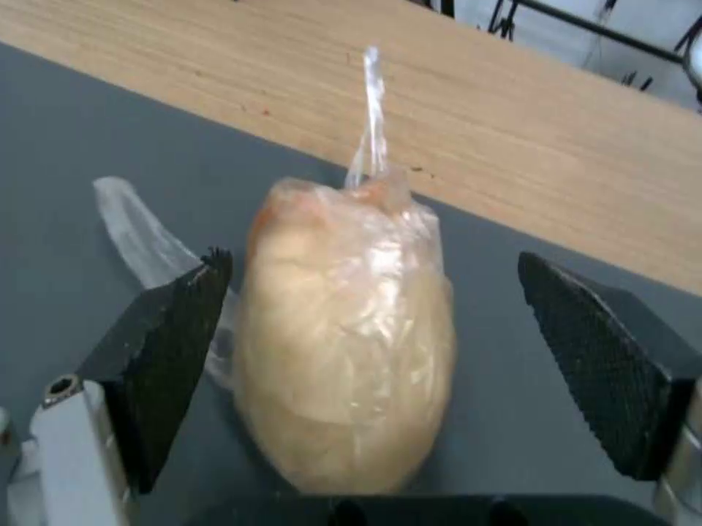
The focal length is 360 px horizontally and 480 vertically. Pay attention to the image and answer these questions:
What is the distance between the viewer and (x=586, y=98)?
0.353 m

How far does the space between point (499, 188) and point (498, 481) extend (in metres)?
0.150

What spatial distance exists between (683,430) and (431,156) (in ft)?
0.609

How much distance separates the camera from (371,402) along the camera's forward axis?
101 millimetres

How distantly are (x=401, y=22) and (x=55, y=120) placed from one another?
0.289 m

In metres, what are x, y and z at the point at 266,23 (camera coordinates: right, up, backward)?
(-0.068, 0.144, -0.285)

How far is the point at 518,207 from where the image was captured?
231 millimetres

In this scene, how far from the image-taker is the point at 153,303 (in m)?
0.090

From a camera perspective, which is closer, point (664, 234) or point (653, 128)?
point (664, 234)

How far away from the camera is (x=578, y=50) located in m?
2.428

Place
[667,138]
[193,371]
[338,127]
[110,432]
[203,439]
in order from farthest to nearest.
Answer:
[667,138] > [338,127] > [203,439] > [193,371] > [110,432]

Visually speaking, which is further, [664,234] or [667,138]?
[667,138]

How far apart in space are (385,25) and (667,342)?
317 millimetres

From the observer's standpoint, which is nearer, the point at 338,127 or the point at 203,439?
the point at 203,439

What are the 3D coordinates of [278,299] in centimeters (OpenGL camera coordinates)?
(-2.1, -0.8, -10.3)

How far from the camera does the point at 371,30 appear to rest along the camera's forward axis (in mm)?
322

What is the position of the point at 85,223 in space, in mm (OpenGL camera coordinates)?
(-114, 12, -152)

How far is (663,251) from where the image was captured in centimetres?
24.2

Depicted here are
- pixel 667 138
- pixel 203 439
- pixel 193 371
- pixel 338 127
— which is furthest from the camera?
pixel 667 138

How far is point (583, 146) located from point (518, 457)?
0.243 metres

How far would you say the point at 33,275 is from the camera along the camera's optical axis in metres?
0.135

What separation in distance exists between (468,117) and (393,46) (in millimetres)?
88

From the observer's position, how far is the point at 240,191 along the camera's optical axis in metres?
0.181
